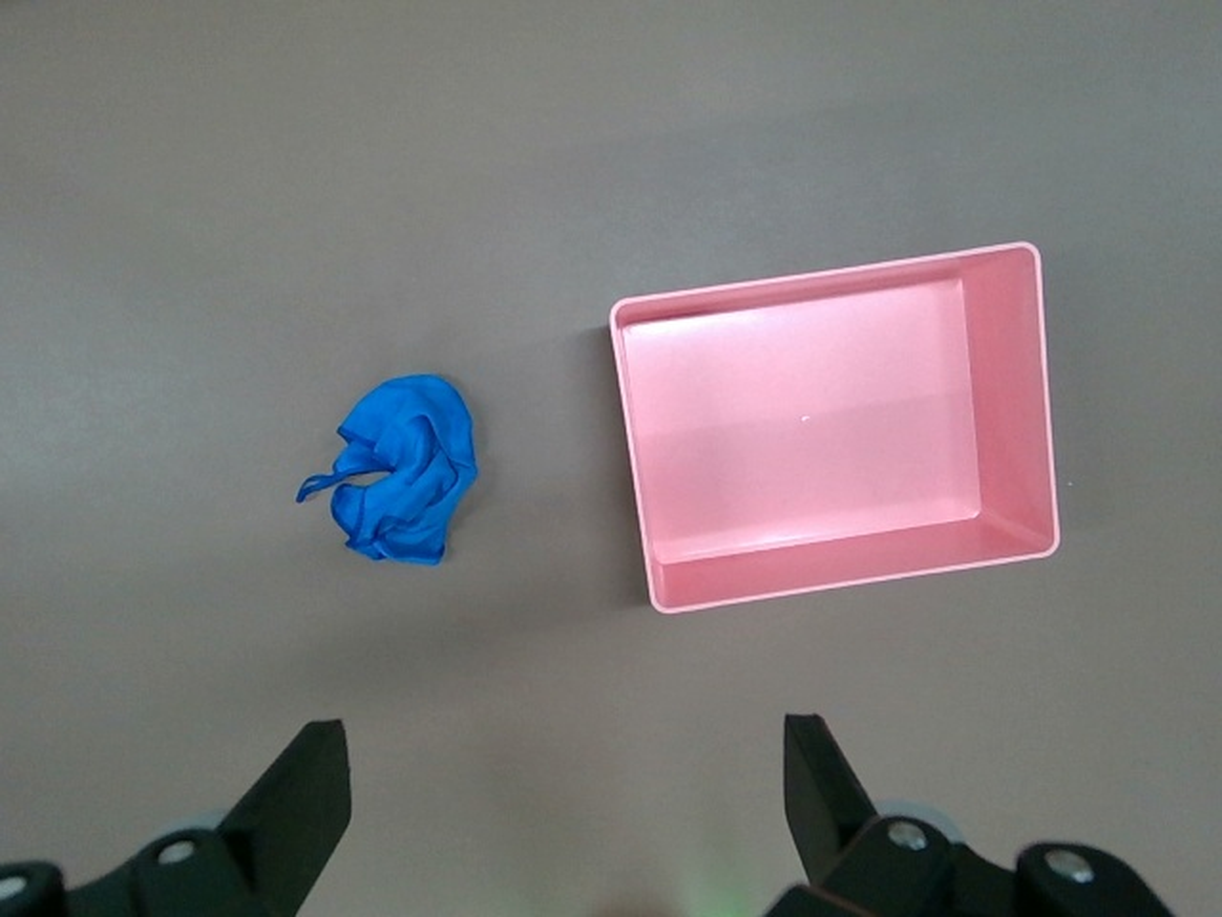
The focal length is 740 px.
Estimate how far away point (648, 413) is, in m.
0.653
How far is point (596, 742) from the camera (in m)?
0.697
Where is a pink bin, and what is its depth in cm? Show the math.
Position in the image: (837, 428)
Edges: (633, 458), (1047, 398)
Apparent size = √((1047 − 633)² + (458 − 398)²) = 418 px
True size ≈ 33.7 cm
Distance = focal length × true size ÷ apparent size = 740 × 33.7 ÷ 418 = 59.7 cm
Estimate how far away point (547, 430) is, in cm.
65.8
